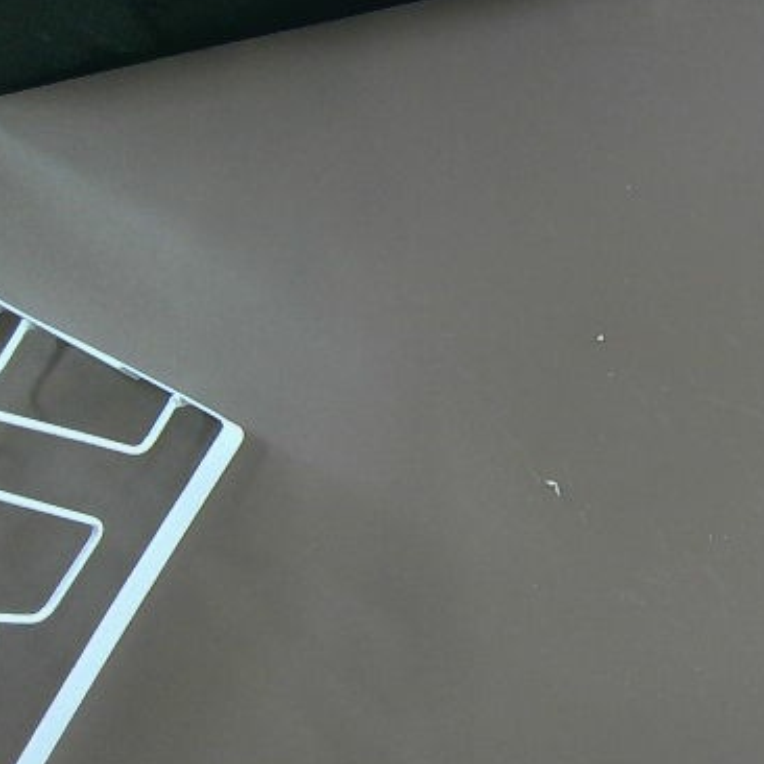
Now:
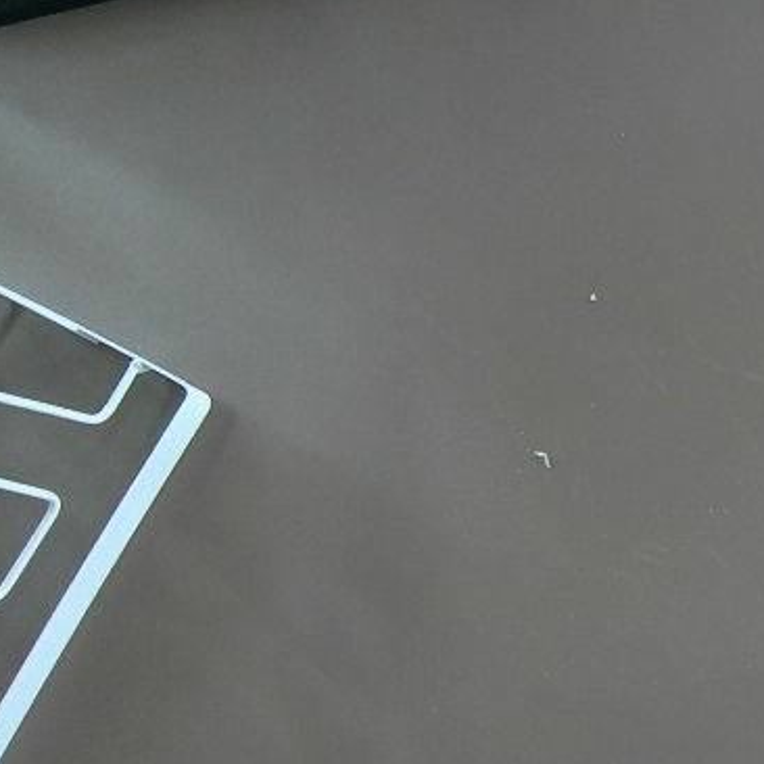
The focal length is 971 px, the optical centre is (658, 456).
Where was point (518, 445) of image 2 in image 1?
[531, 475]
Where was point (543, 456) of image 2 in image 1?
[554, 484]
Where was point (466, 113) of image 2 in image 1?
[483, 167]
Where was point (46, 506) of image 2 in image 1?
[90, 530]
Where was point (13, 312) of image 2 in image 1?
[59, 349]
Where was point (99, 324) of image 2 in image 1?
[138, 361]
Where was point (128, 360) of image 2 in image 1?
[167, 395]
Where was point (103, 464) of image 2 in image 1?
[143, 492]
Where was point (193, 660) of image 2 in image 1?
[225, 676]
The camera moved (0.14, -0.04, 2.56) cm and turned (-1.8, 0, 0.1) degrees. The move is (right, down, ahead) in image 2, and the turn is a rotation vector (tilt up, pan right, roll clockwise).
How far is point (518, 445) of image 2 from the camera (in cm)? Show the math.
Match in image 1: (531, 475)
Lens distortion: small
Without the rotation = (531, 475) rotated by (1.8, 0, -0.1) degrees = (531, 445)
Parallax in x = 531 − 518 = 13 px
Pixels from centre = 531 − 658 = -127 px
Depth = (focal length × move right − pixels from centre × move ahead) / parallax = (971 × 0.14 − (-127) × 2.56) / 13 = (135.94 − (-325.12)) / 13 = 461.06 / 13 = 35.5 cm
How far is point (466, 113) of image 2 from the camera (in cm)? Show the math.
Match in image 1: (483, 167)
Lens distortion: small
Without the rotation = (483, 167) rotated by (1.8, 0, -0.1) degrees = (481, 134)
Parallax in y = 134 − 113 = 21 px
Pixels from centre = 134 − 456 = -322 px
Depth = (focal length × move down − pixels from centre × move ahead) / parallax = (971 × (-0.04) − (-322) × 2.56) / 21 = (-38.84 − (-824.32)) / 21 = 785.48 / 21 = 37.4 cm
